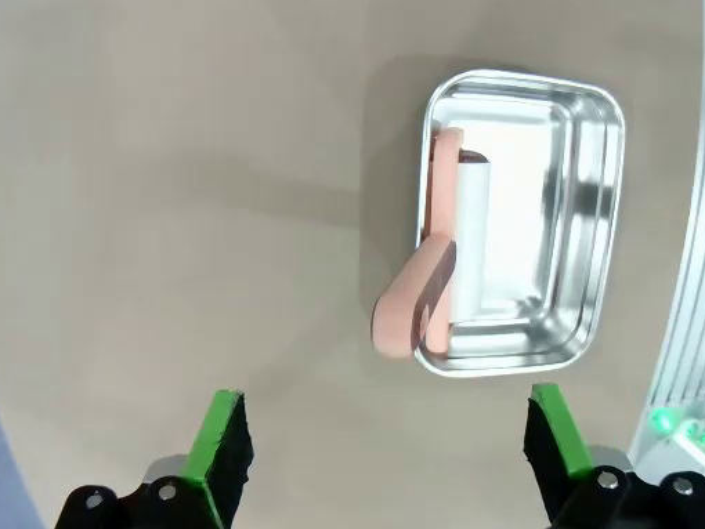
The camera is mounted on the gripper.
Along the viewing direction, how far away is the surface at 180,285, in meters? 0.334 m.
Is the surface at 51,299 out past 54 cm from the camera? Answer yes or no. No.
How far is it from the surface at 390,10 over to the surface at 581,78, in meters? 0.141 m.
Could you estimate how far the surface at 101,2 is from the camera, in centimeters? 27.2 cm.
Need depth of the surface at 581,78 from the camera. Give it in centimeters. 31.0 cm.
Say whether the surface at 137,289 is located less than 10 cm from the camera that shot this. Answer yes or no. No.
